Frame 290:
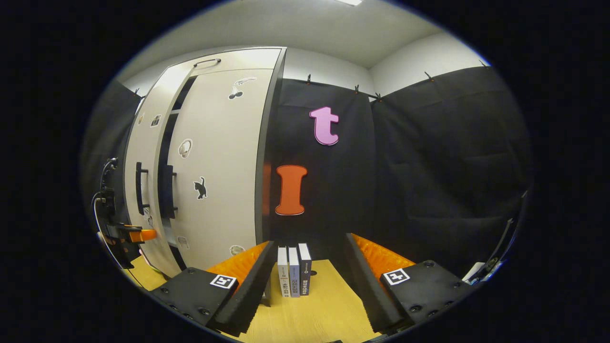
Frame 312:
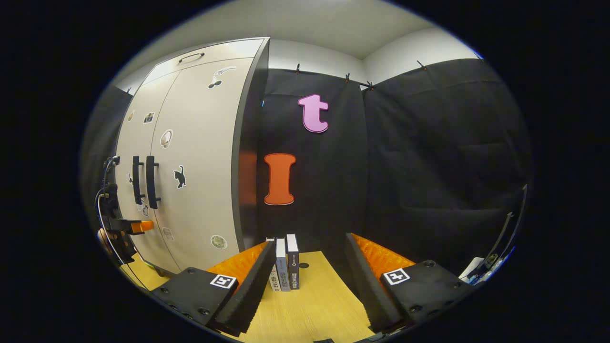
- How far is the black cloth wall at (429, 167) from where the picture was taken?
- Approx. 21.9 in.
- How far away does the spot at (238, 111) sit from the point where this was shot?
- Approx. 11.5 in.
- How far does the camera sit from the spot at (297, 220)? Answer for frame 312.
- Approx. 32.5 in.
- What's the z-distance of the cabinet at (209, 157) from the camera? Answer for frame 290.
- Approx. 12.1 in.
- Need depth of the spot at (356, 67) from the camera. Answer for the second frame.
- Approx. 43.6 in.
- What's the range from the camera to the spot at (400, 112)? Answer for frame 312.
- Approx. 26.8 in.
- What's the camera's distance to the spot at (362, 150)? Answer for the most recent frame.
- Approx. 35.2 in.
